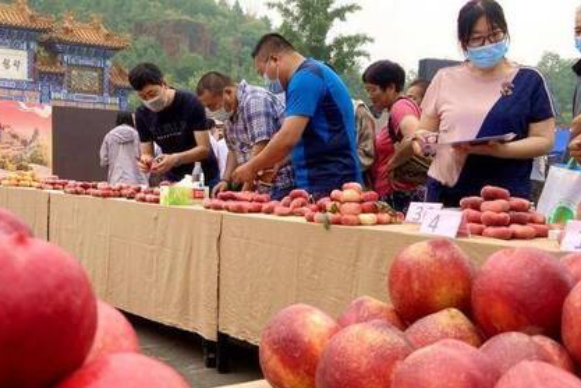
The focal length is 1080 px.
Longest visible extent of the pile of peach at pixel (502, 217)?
Approx. 0.34 meters.
